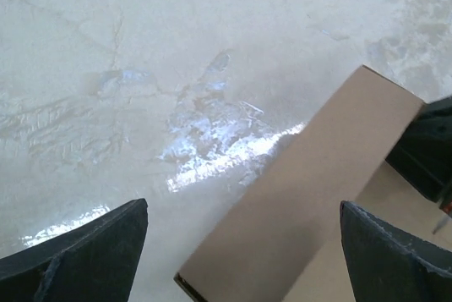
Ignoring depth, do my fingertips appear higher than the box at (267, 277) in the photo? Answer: Yes.
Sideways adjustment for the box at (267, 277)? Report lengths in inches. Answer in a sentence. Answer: The horizontal offset in the image from the tool tip to the box at (267, 277) is 0.5 inches right.
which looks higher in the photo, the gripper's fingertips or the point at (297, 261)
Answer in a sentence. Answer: The gripper's fingertips are higher in the photo.
